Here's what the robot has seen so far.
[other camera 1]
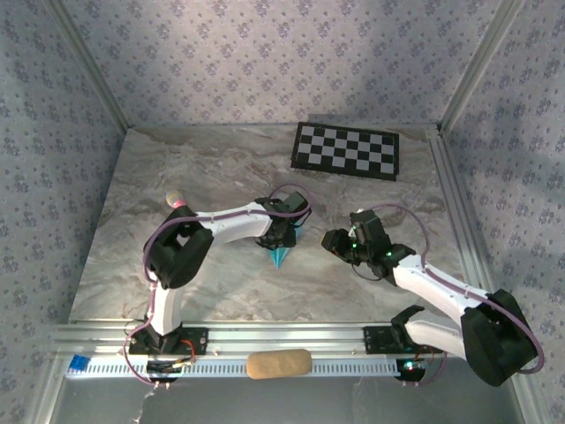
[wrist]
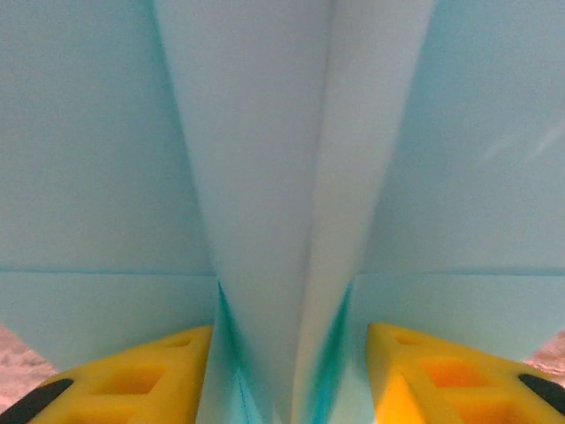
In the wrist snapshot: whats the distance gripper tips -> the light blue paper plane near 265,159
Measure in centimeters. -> 5 cm
